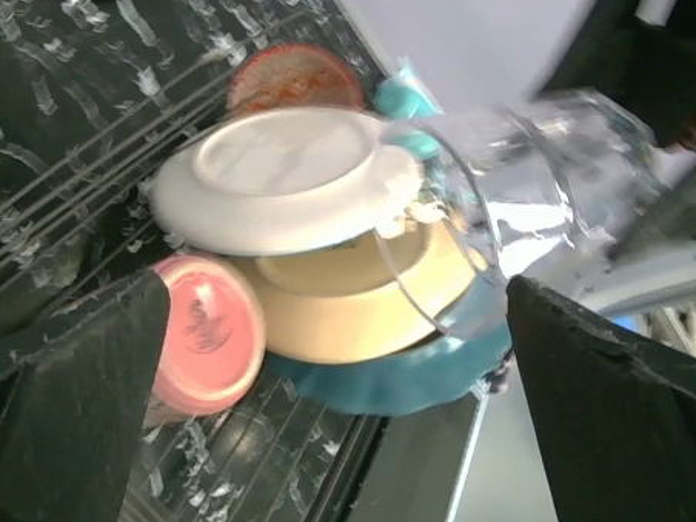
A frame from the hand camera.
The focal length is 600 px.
### What distance is the dish rack at (237,491) from the robot's fingertips? Round it.
0.38 metres.

### Determine if the end effector, advanced 0.09 metres along its pointing direction, would still be short of the white plate at (288,180).
Yes.

### How far laterally do the gripper fingers have to travel to be aligned with the white plate at (288,180)? Round it.
Left: 0.04 metres.

